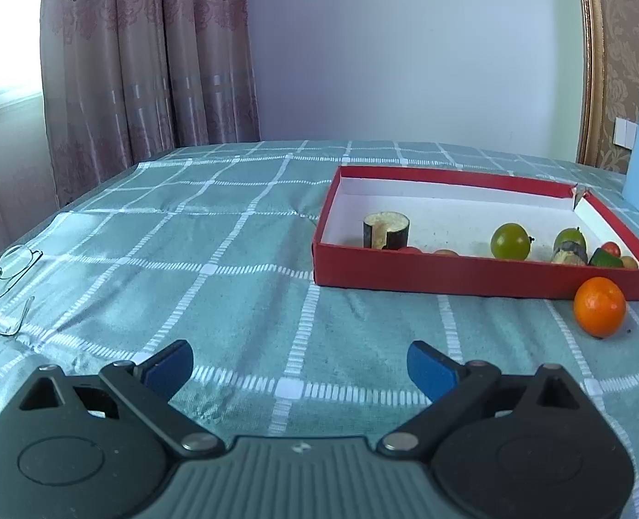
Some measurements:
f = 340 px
red shallow box (x, y): (472, 279)
